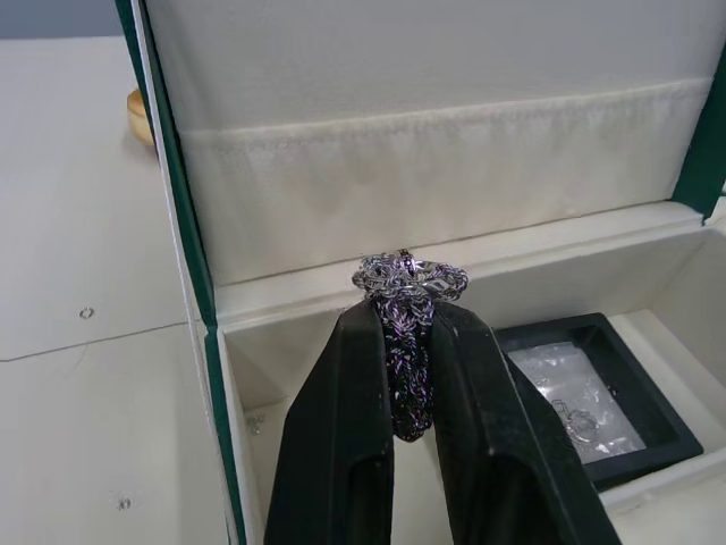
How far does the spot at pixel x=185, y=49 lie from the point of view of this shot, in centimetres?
It's 12.5 centimetres away.
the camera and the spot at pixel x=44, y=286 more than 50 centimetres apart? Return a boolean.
false
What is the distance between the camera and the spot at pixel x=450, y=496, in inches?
It's about 2.8 inches away.
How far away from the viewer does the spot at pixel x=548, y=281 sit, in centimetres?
Estimated at 18.4 centimetres.
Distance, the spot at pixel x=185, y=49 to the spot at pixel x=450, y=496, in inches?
It comes to 5.1 inches.
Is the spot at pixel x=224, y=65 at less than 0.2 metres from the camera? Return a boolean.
true
